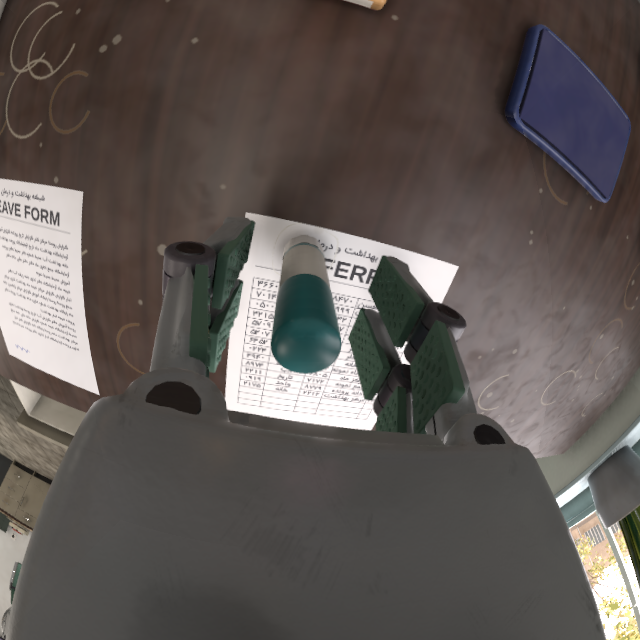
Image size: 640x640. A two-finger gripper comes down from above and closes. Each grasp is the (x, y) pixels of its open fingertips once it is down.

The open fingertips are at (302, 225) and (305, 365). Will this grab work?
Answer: Yes

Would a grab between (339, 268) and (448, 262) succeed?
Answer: No

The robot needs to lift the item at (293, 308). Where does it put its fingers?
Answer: [[249, 305], [358, 303]]

